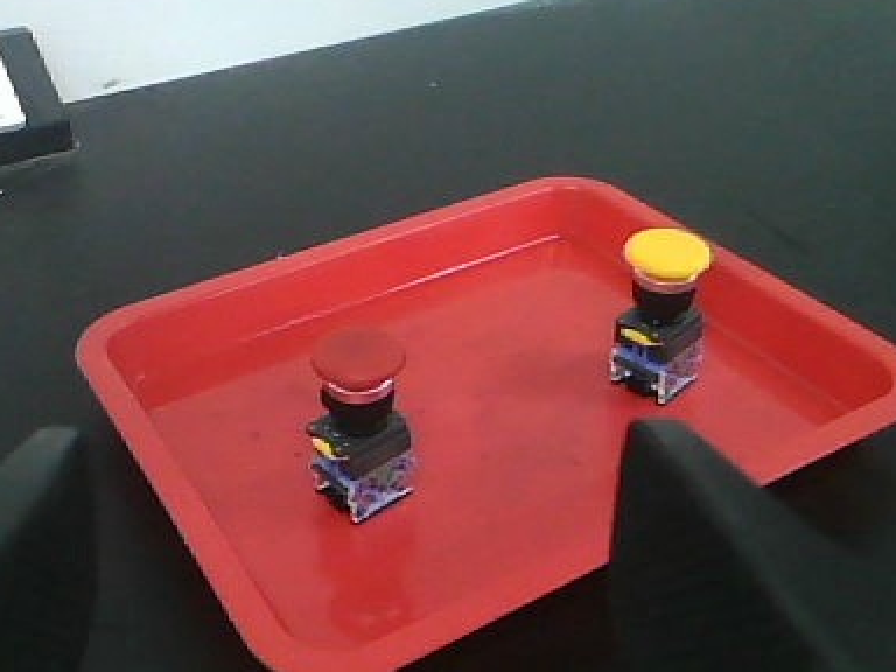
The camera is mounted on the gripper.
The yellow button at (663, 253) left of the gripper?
No.

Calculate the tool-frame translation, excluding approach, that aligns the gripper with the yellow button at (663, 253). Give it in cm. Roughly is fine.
Right by 14 cm / down by 14 cm.

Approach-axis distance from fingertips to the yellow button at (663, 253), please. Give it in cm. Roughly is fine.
38 cm.

